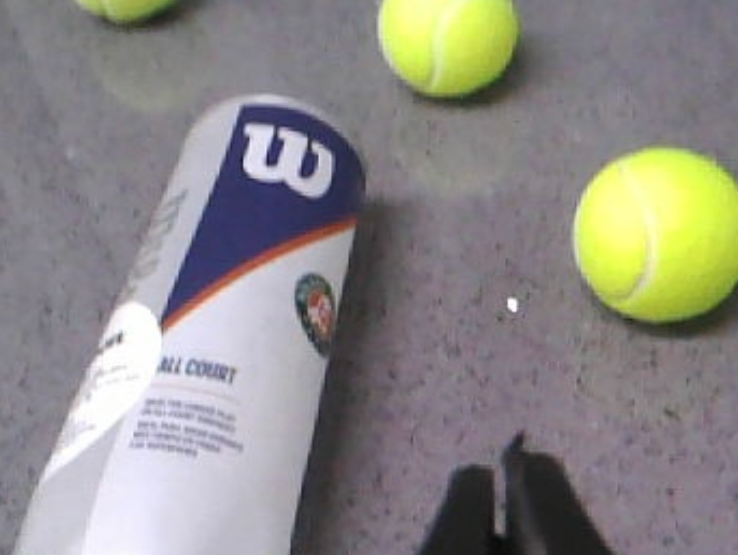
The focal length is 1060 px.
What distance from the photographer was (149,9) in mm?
595

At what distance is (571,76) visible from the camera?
530mm

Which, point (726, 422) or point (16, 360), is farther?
point (16, 360)

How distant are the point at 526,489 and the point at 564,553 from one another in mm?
14

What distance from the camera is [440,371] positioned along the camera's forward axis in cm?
40.0

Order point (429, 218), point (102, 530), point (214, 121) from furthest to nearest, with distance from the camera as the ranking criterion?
point (429, 218)
point (214, 121)
point (102, 530)

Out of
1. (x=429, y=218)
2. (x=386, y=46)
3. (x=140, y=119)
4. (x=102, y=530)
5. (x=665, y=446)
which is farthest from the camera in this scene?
(x=140, y=119)

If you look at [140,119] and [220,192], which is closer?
[220,192]

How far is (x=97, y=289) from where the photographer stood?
18.00 inches

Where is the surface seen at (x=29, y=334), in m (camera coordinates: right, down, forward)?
(-0.134, 0.022, 0.443)

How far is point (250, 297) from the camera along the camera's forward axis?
1.146ft

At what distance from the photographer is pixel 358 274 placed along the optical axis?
1.458 ft

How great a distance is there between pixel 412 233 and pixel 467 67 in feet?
0.30

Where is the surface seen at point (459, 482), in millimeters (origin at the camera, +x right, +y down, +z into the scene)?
(9, 21, 106)

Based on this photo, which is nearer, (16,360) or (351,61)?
(16,360)

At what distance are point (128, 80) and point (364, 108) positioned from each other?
5.16 inches

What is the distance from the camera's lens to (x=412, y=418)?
387mm

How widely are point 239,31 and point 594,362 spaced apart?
12.10 inches

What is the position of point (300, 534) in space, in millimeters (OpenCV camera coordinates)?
(-22, 85, 360)

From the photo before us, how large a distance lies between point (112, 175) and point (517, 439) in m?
0.25

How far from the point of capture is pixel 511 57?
1.804ft

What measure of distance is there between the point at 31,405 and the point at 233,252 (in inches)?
4.41

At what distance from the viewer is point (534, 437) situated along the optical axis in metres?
0.37
